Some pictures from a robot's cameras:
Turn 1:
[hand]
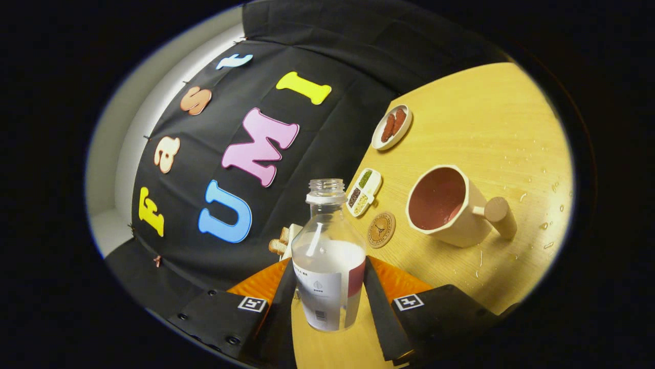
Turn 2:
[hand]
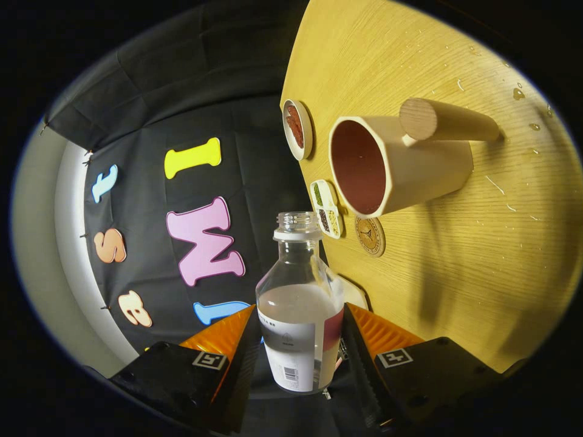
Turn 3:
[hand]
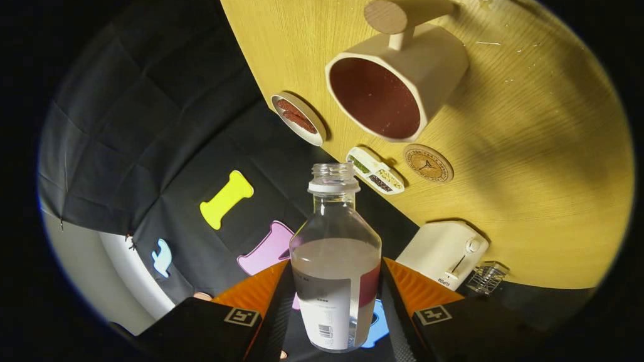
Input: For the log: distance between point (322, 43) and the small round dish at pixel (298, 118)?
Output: about 30.9 cm
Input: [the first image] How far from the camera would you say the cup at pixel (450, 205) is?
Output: about 18.1 cm
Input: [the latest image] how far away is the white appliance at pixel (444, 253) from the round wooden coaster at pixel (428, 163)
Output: about 20.2 cm
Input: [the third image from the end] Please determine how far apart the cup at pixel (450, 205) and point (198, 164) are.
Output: about 96.3 cm
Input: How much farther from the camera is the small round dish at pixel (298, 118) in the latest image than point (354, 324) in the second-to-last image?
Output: 44.2 cm
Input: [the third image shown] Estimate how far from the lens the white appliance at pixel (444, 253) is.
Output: about 31.8 cm
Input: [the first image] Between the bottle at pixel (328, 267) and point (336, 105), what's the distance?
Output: about 85.5 cm
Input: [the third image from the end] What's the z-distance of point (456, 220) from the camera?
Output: about 10.8 cm
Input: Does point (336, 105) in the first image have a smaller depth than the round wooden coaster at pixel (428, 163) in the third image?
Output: no
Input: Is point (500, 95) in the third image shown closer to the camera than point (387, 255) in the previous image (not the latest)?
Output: yes
